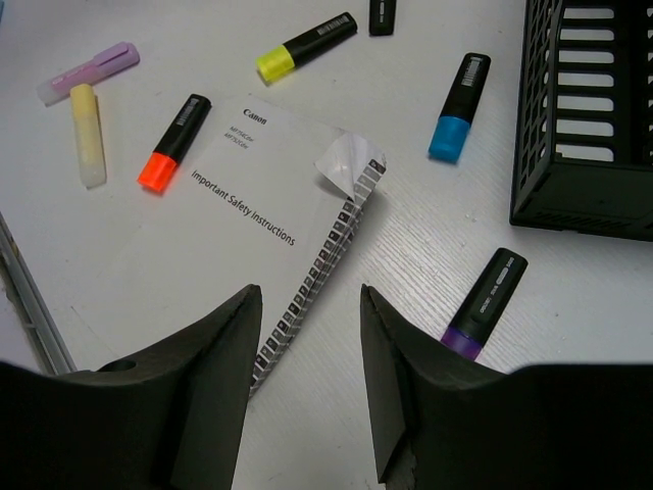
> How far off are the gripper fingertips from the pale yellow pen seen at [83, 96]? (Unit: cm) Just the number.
40.6
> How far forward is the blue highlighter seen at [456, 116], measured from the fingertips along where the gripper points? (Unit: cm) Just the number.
21.6
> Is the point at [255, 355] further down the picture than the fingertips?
yes
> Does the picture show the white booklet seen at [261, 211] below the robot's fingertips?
no
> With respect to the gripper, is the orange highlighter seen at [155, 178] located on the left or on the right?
left
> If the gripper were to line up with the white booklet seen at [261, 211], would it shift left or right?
left
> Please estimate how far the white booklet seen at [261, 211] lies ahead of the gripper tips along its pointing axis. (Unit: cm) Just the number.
15.9
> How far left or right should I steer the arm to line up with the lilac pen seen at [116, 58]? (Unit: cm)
22.4 left
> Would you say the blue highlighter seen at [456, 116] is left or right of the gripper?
right
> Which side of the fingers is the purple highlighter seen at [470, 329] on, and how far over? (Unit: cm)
10.7 right
